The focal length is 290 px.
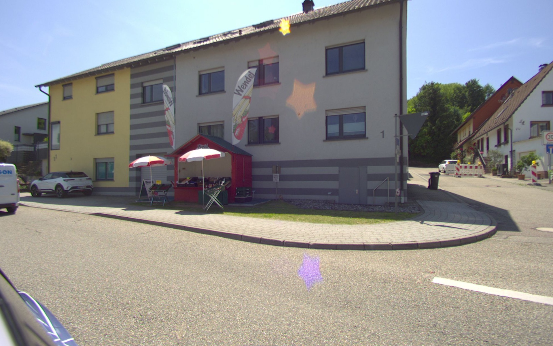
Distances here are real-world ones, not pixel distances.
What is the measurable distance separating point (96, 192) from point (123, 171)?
9.20 feet

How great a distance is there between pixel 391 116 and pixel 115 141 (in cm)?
1594

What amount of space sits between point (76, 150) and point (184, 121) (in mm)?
9472

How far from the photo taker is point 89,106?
753 inches

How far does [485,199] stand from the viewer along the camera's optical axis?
1246 centimetres

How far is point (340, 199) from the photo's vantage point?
479 inches

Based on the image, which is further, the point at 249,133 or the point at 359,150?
the point at 249,133

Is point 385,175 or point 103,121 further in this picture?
point 103,121

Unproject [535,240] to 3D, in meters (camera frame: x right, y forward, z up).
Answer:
(5.34, 5.83, -1.35)

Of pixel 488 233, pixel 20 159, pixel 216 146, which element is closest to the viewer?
pixel 488 233

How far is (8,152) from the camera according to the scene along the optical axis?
85.5 ft

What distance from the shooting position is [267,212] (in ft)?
32.1

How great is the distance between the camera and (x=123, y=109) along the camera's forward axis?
17.8 meters

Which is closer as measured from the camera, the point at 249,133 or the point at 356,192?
the point at 356,192

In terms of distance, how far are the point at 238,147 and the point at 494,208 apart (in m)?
10.6

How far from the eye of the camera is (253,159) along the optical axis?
1386 cm

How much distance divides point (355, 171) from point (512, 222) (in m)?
5.33

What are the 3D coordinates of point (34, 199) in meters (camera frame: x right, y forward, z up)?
(-14.37, 17.35, -1.59)

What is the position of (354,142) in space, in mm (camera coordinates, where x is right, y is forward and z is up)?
(3427, 12010, 1181)

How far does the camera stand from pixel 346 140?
1208 centimetres

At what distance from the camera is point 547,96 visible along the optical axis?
24216 millimetres

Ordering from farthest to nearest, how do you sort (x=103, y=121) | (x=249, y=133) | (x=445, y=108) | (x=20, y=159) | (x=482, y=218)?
1. (x=445, y=108)
2. (x=20, y=159)
3. (x=103, y=121)
4. (x=249, y=133)
5. (x=482, y=218)

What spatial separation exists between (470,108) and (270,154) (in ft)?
267
